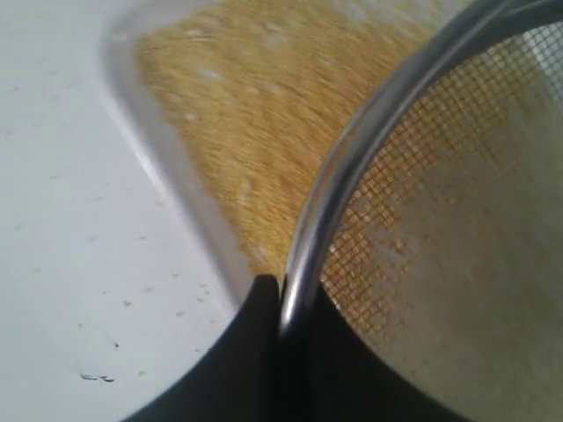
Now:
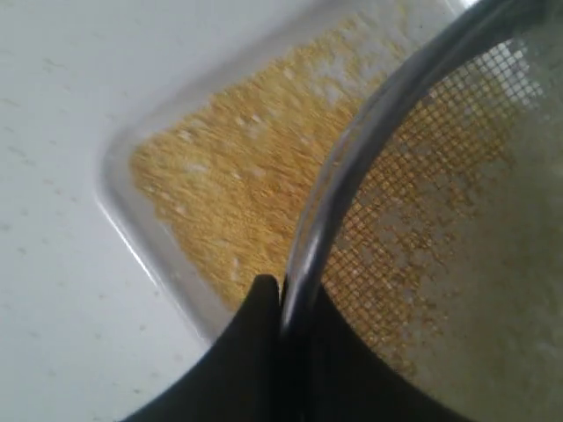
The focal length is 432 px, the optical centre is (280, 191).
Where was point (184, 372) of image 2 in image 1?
[174, 286]
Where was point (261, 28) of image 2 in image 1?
out of view
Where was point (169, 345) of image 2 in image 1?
[163, 257]
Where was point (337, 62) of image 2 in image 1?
out of view
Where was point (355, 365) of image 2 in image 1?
on the gripper
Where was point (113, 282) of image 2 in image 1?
[112, 182]
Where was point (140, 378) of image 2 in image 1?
[127, 286]
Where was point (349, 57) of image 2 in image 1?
out of view
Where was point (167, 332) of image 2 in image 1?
[163, 243]
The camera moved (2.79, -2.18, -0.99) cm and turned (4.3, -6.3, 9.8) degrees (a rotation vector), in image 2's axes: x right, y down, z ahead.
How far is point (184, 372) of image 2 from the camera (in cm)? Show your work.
Match in image 1: (174, 286)
Lens distortion: small
With the camera's turn undone = (174, 286) rotated by (-4.3, 6.3, -9.8) degrees = (242, 331)
Shift in x = 242 - 184 = 58 px
Pixels from centre = 242 - 280 = -38 px
Depth = (focal length × move right - pixels from centre × move ahead) / shift = (432 × 2.79 - (-38) × (-0.99)) / 58 = (1205.28 - 37.62) / 58 = 1167.66 / 58 = 20.1 cm
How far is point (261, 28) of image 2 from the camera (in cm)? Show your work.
Match in image 1: out of view, so can't triangulate
Depth by eye ≈ 20.7 cm
